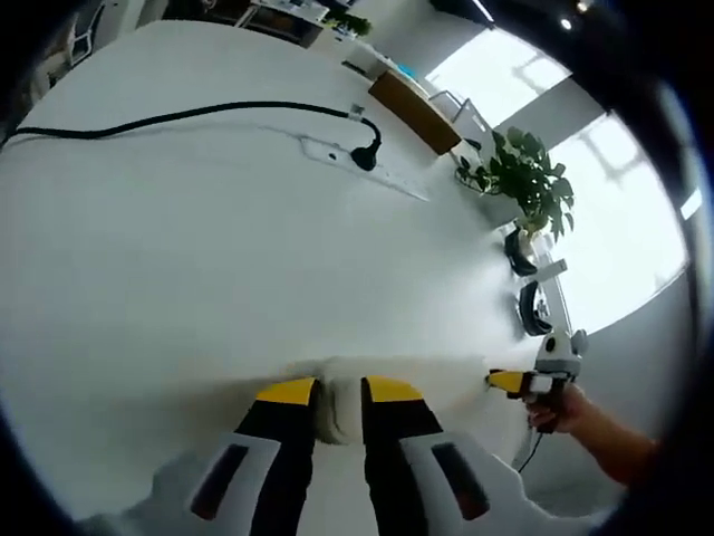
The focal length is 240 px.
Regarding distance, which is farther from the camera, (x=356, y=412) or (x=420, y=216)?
(x=420, y=216)

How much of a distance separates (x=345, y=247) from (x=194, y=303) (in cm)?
14.4

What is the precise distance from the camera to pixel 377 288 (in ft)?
0.750

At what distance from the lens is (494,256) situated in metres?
0.558

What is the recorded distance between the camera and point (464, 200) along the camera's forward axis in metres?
0.583

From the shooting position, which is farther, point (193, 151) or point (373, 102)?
point (373, 102)

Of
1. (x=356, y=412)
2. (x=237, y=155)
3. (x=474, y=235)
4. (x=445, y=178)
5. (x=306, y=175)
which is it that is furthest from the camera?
(x=445, y=178)

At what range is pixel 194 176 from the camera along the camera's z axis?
157 millimetres

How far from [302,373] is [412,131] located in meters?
0.678

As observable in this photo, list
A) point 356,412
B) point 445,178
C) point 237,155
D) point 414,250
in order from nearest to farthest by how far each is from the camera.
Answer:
point 356,412
point 237,155
point 414,250
point 445,178

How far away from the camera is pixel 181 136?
0.158 meters

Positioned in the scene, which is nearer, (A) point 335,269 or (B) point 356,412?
(B) point 356,412

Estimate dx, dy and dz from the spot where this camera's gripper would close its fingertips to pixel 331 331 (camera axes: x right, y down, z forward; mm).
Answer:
(-11, -3, 55)

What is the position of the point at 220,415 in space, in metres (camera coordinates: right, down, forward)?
(-0.078, 0.088, 0.107)

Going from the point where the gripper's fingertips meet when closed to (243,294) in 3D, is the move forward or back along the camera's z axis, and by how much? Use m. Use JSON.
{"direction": "forward", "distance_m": 0.026}

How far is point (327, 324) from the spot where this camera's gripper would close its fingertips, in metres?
0.058

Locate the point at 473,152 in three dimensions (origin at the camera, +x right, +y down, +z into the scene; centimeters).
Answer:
(41.1, -38.7, 63.1)

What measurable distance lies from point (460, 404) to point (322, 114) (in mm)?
456

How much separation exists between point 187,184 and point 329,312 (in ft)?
0.521

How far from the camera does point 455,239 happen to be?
0.405 metres

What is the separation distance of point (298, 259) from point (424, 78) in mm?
4840

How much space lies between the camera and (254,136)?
0.215 metres

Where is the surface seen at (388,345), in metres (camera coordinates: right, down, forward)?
(0.037, 0.069, 0.208)

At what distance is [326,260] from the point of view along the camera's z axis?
20.6 cm

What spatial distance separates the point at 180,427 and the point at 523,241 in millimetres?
1021

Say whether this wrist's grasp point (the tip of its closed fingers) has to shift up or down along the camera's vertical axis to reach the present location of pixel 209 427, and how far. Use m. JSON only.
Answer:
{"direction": "down", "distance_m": 0.043}

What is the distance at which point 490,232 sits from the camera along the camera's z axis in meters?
0.625
